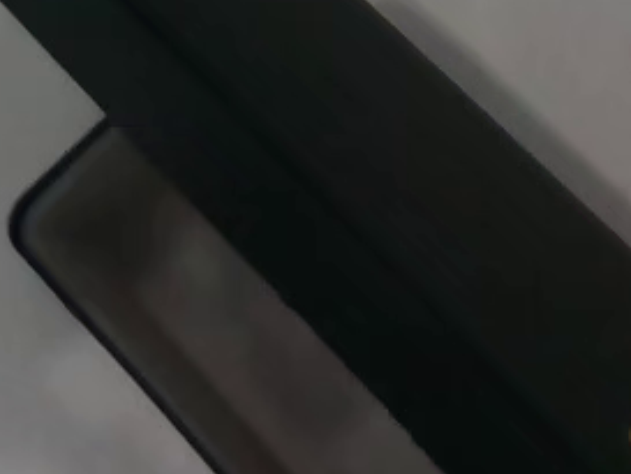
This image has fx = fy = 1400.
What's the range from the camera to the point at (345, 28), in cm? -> 25.2 cm
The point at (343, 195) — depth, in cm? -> 20.0 cm
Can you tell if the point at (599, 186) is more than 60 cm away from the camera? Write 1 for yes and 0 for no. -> 0
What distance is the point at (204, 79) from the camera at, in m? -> 0.208 m
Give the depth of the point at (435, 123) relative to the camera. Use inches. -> 9.5 in
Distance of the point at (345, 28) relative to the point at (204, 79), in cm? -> 5.1 cm
